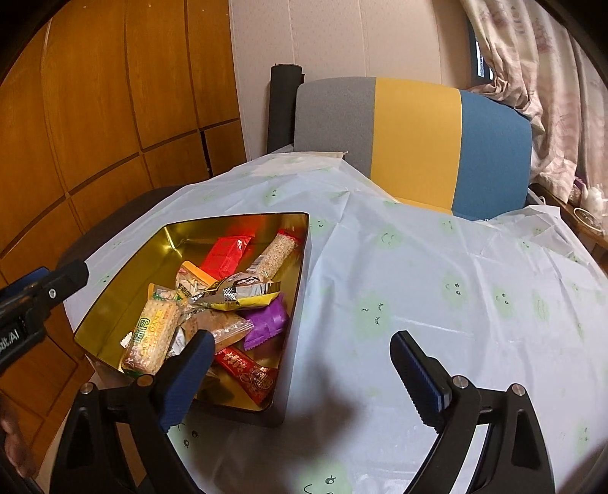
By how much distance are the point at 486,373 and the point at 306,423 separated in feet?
0.641

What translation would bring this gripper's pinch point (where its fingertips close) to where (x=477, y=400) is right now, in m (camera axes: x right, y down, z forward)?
(0.058, 0.009, -0.078)

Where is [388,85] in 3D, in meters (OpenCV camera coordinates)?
(0.364, -0.749, 0.704)

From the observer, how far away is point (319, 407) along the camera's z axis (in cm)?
17.7

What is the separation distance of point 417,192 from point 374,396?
0.910m

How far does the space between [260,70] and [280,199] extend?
3.838ft

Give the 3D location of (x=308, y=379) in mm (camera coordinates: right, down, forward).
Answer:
(6, 107, 200)

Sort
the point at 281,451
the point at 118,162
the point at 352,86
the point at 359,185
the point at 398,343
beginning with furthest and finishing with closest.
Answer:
the point at 352,86
the point at 118,162
the point at 359,185
the point at 281,451
the point at 398,343

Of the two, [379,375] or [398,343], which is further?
[379,375]

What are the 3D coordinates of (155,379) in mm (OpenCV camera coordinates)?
(-53, 41, 65)

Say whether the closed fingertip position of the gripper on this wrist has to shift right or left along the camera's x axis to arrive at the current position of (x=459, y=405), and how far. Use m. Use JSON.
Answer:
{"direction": "right", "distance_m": 0.050}

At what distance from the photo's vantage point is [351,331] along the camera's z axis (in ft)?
0.777

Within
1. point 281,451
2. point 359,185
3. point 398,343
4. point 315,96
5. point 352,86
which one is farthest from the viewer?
point 315,96

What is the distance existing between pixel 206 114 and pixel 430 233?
124.2cm

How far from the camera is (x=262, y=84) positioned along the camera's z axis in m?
1.080

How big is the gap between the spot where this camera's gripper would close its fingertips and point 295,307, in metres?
0.078

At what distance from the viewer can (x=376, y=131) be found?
819mm

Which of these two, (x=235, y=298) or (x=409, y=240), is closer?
(x=235, y=298)

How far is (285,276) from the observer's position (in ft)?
1.019

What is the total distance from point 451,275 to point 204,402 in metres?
0.335

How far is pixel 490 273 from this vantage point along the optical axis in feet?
0.934

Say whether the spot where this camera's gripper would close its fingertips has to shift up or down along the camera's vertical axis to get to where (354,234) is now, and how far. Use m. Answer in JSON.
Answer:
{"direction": "up", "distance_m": 0.088}

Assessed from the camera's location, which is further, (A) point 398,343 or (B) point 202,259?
(B) point 202,259

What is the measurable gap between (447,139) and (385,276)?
81.2 cm

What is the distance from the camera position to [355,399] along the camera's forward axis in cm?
18.0

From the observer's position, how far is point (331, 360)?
21.4cm

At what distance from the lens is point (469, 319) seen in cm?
22.9
